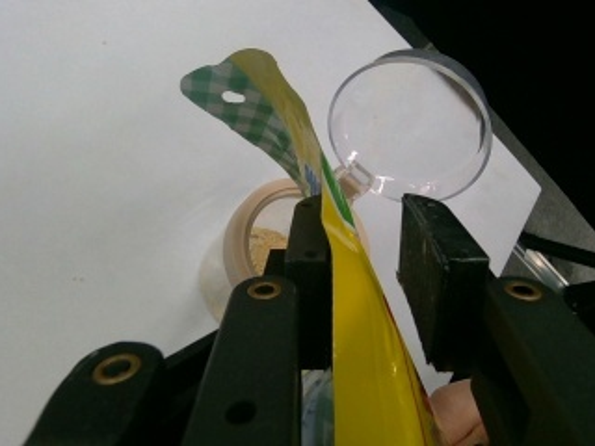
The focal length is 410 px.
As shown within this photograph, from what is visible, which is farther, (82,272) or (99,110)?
(99,110)

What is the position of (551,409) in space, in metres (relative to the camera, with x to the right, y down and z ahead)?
(0.033, 0.024, 0.049)

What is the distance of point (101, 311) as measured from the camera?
25.3 centimetres

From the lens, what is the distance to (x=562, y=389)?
5.0 cm

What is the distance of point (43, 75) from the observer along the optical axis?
0.283 m

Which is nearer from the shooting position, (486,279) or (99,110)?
(486,279)

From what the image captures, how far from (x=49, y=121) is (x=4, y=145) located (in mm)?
30

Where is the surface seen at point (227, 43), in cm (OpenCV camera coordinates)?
(-5.9, -15.3, 34.8)

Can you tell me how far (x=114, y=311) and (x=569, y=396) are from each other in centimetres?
25.5

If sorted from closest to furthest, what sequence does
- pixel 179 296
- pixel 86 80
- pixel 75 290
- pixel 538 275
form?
pixel 75 290
pixel 179 296
pixel 86 80
pixel 538 275

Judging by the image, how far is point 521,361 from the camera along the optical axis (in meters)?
0.058

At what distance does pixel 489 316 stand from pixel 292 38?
1.194ft

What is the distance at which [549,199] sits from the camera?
4.986ft

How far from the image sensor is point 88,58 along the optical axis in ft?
0.979

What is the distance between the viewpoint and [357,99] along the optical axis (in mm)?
194

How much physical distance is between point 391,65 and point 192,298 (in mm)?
191

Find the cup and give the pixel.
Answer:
[253, 246]

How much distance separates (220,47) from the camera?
1.131ft

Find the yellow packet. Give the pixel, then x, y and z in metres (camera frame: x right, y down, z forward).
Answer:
(356, 307), at (0.011, 0.016, 0.075)
